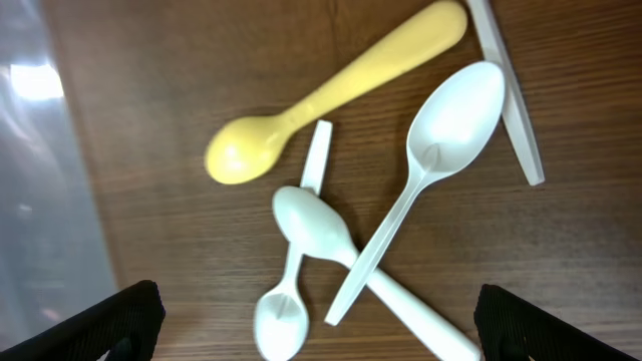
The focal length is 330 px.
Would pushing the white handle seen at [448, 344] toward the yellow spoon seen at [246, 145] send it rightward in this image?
no
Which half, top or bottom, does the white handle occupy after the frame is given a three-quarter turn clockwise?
top
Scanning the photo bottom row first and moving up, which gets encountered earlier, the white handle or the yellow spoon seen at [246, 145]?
the white handle
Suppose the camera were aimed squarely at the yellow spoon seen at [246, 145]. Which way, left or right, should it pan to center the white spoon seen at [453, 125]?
right
